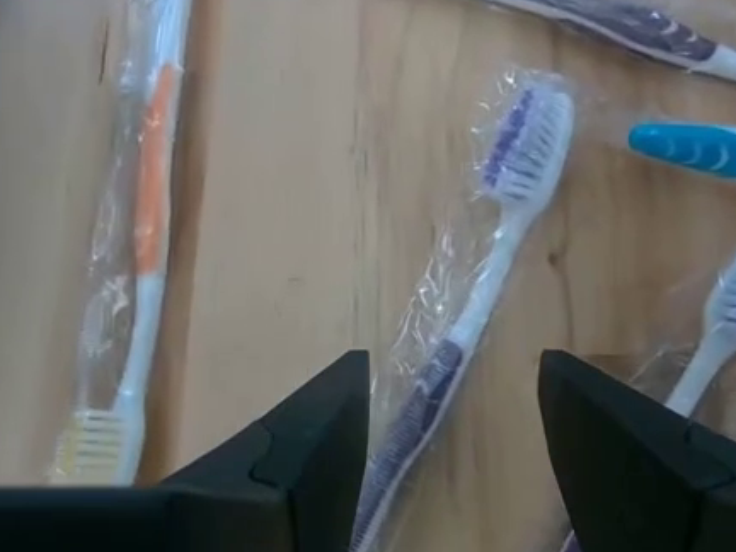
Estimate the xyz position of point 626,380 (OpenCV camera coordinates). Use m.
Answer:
(0.059, 0.024, 0.121)

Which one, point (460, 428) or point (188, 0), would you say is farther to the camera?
point (188, 0)

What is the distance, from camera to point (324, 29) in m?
0.161

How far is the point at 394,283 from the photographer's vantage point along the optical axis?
13.9 cm

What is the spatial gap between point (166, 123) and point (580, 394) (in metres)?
0.137

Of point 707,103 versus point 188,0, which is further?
point 188,0

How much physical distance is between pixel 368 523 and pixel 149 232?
0.096 meters

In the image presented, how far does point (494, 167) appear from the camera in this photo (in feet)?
0.422

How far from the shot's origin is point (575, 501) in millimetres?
87

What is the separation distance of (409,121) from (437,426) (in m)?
0.079

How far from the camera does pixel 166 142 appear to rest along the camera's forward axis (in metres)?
0.163

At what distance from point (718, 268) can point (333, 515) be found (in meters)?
0.104

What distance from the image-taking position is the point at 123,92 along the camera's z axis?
0.565ft

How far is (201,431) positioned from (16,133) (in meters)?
0.113

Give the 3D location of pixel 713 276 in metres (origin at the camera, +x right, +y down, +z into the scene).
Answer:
(0.080, 0.000, 0.121)

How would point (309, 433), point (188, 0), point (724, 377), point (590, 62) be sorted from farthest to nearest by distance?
point (188, 0)
point (590, 62)
point (724, 377)
point (309, 433)

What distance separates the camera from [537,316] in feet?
0.423

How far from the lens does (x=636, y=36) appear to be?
0.137 m

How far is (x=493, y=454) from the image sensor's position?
4.90 inches

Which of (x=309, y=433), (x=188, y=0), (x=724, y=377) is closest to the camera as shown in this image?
(x=309, y=433)

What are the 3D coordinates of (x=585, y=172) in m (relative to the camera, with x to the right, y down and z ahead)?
(0.055, -0.026, 0.134)

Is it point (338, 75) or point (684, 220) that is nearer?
point (684, 220)

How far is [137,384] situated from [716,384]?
0.140m
